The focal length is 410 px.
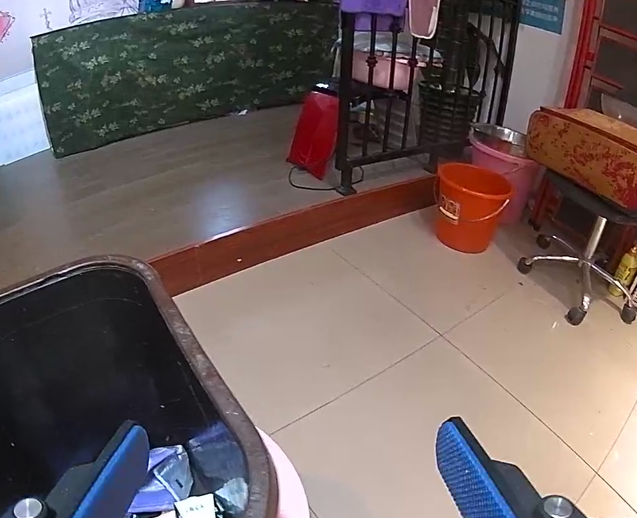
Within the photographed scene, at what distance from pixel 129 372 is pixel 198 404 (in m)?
0.157

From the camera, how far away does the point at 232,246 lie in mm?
1272

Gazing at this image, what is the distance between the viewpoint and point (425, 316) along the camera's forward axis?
1.182m

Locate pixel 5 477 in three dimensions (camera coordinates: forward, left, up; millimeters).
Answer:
(235, 267, -175)

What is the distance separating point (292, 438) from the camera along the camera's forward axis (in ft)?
2.744

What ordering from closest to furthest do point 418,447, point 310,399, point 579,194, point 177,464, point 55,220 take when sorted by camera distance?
1. point 177,464
2. point 418,447
3. point 310,399
4. point 579,194
5. point 55,220

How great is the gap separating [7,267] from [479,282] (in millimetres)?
1613

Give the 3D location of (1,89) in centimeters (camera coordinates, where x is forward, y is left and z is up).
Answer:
(179.8, 187.2, 113.0)

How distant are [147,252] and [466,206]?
1062 millimetres

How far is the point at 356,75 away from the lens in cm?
128.9

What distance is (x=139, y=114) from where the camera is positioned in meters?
2.075

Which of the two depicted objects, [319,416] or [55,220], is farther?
[55,220]

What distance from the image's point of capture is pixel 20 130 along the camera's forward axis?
1.989m

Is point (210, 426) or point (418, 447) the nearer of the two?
point (210, 426)

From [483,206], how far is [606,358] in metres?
0.665

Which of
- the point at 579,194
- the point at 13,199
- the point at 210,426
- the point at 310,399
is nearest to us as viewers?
the point at 210,426

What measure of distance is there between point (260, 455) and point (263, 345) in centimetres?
89.2

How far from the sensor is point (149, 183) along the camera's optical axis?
1.581 metres

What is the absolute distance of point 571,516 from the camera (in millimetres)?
60

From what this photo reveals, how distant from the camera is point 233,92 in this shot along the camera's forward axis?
2.340m

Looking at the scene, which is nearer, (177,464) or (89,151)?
(177,464)

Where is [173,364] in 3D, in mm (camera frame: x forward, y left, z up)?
(297, 112, -80)

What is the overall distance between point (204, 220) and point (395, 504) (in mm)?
1021
